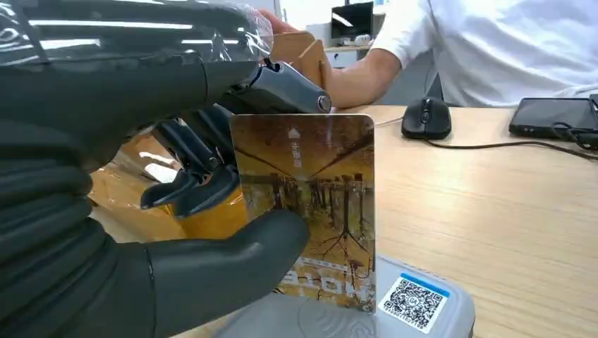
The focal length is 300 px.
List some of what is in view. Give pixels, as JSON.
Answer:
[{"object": "QR label", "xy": [413, 303]}, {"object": "card", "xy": [304, 203]}]

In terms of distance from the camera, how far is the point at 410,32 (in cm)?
58.4
